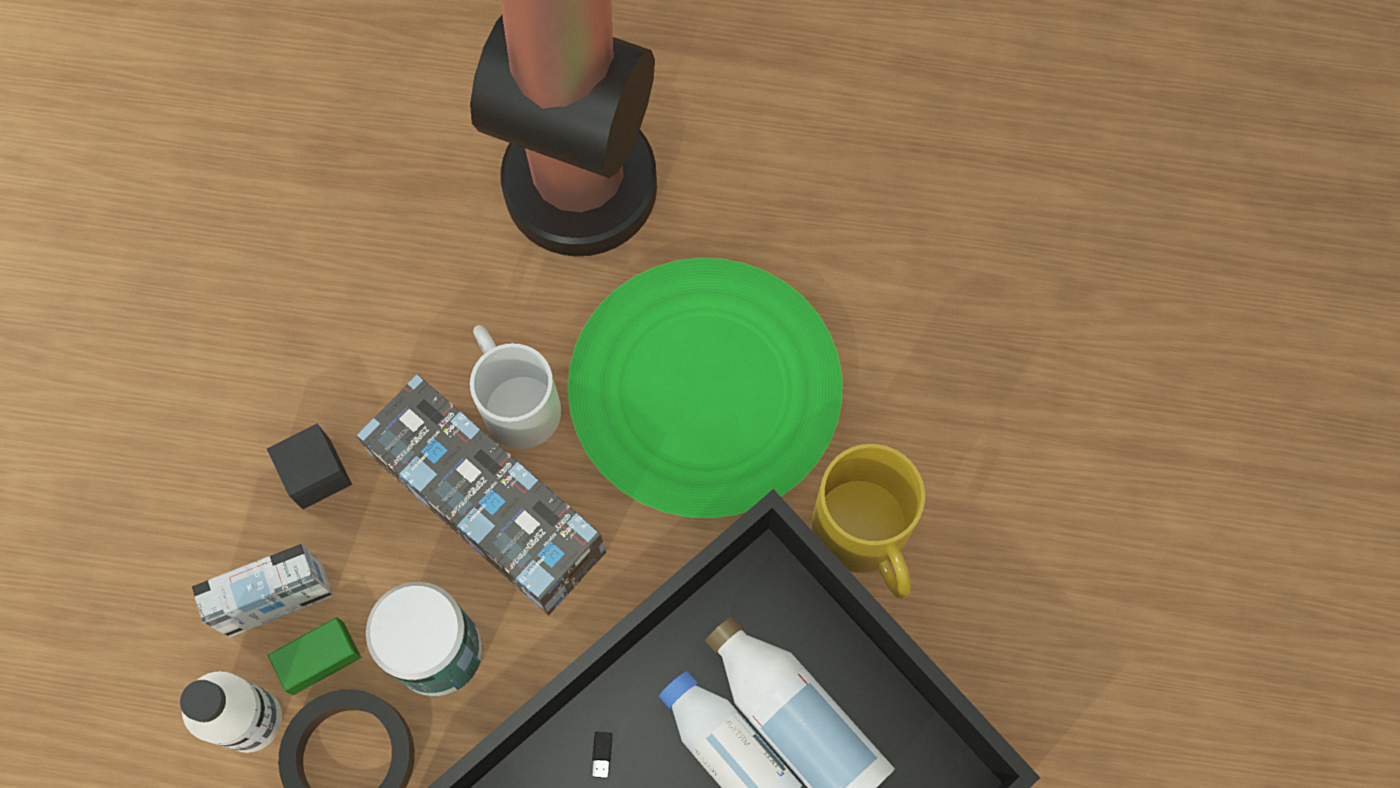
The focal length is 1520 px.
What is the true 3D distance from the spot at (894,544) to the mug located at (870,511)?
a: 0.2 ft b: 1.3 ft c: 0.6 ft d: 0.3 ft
d
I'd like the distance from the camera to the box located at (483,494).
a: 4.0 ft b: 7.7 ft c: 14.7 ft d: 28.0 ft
a
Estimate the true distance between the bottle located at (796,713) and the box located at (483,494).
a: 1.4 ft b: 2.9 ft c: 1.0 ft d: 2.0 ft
c
